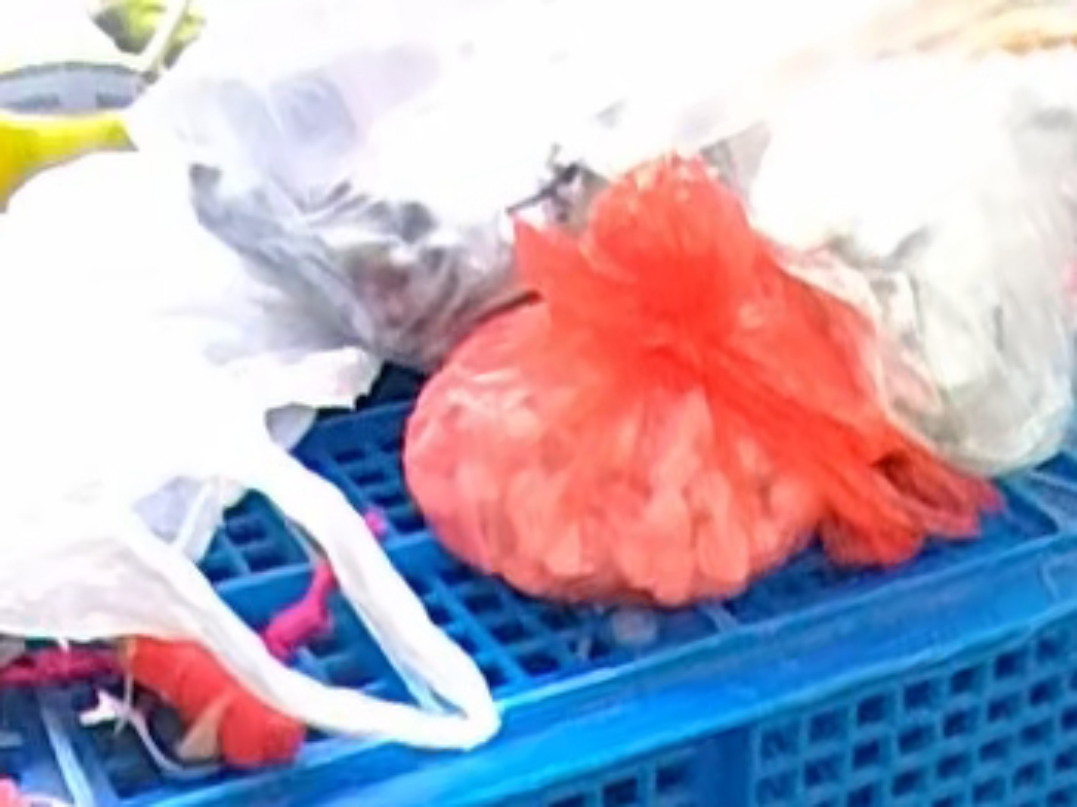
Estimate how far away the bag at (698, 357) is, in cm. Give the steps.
Endpoints: (405, 483), (991, 483)
Actual size ≈ 17.6 cm
Size in pixels = 991 - 405 = 586 px
Focal length ≈ 1740 px
Depth = focal length * actual size / size in pixels = 1740 * 17.6 / 586 = 52.3 cm
